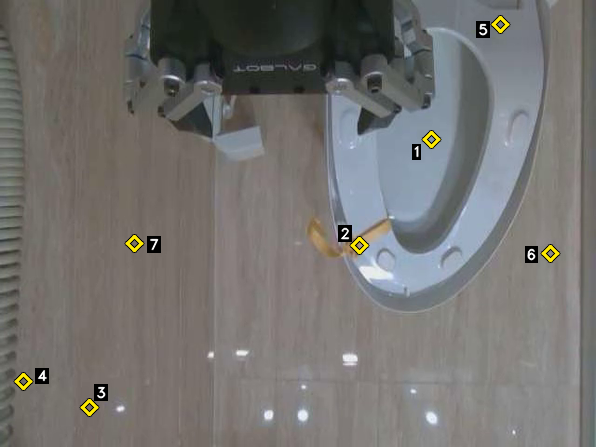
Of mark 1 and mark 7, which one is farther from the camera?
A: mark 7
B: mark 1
B
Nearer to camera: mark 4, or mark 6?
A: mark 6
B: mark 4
B
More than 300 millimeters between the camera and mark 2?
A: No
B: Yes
B
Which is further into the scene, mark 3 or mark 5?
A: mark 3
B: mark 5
B
